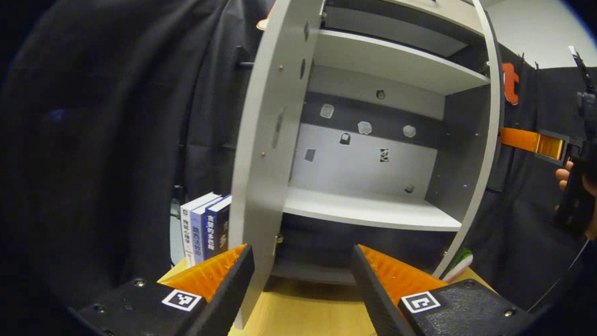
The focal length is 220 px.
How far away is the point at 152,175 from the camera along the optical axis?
0.575 metres

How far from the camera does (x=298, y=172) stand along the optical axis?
0.705m

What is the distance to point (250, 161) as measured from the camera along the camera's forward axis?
0.162 meters

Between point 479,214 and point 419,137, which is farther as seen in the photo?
point 419,137

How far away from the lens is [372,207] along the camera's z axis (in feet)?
1.698

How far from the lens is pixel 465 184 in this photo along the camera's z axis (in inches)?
17.03

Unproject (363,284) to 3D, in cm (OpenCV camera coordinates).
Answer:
(3.8, 8.1, 10.7)

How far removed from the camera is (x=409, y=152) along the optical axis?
25.13 inches

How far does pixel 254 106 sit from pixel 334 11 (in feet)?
1.849

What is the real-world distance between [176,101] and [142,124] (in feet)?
0.473

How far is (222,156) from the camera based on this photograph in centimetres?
73.3

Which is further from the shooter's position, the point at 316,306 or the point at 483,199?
the point at 316,306

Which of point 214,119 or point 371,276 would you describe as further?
point 214,119

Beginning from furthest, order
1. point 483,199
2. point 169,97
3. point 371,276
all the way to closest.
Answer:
1. point 169,97
2. point 483,199
3. point 371,276

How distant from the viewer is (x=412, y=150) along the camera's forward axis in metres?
0.635

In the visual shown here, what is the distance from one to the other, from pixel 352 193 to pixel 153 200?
25.84 inches

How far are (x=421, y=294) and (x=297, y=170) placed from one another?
0.642 m

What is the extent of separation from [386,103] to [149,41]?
0.766 metres

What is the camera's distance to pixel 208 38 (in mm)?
577

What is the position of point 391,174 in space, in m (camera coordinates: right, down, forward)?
(0.308, 0.026, 0.659)

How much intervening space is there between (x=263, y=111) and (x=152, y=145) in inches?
22.74

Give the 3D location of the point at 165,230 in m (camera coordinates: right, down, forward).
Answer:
(-0.491, 0.267, 0.648)

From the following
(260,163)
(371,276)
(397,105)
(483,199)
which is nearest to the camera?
(371,276)
